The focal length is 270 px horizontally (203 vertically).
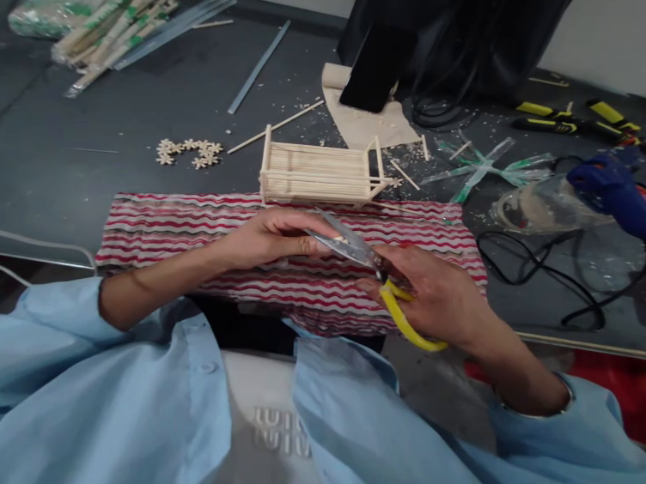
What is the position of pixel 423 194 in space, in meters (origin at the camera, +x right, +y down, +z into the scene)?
(0.142, -0.092, 0.391)

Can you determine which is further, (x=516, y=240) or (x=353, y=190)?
(x=516, y=240)

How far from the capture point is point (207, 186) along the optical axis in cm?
33.1

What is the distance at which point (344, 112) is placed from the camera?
15.41 inches

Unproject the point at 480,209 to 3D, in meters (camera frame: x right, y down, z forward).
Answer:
(0.225, -0.065, 0.406)

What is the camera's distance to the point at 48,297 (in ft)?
0.782

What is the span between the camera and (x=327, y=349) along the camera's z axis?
0.305 meters

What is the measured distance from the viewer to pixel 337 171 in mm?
325

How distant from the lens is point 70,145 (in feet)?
0.997

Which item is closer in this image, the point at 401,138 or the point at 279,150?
the point at 279,150

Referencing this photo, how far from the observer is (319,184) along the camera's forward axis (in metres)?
0.315

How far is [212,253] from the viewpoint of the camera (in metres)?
0.254

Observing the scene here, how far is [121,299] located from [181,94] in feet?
1.216

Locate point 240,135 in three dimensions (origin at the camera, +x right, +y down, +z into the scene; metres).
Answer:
(-0.118, -0.201, 0.354)

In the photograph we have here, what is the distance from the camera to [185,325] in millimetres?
282

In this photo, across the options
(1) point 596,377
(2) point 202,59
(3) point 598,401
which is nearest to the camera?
(3) point 598,401

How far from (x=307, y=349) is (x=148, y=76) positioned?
20.72 inches

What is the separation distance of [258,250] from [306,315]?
0.484ft

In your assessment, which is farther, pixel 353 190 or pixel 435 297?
pixel 353 190

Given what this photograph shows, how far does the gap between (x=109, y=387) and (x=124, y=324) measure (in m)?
0.096

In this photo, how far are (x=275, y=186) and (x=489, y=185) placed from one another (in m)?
0.326

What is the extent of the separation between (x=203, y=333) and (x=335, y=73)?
0.490 m

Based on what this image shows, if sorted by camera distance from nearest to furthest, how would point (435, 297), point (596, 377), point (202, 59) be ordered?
point (435, 297)
point (202, 59)
point (596, 377)
